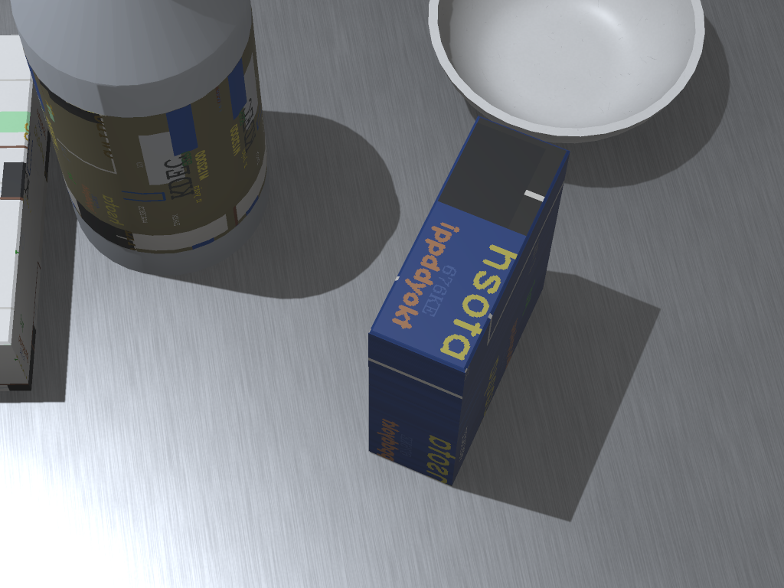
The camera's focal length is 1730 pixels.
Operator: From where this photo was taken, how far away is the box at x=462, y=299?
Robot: 0.451 metres
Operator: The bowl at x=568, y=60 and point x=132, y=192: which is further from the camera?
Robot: The bowl at x=568, y=60
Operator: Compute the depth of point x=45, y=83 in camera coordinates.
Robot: 0.468 metres
